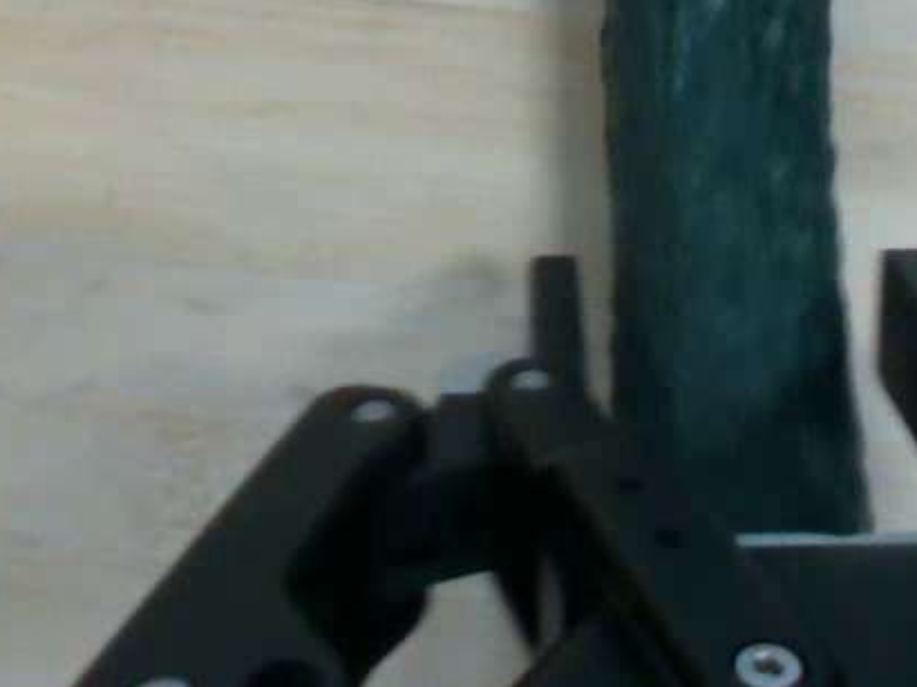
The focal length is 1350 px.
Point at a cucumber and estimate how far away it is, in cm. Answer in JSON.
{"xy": [721, 41], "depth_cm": 19.4}
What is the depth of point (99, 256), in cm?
21.9
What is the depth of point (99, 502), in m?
0.211
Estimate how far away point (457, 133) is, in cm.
22.7
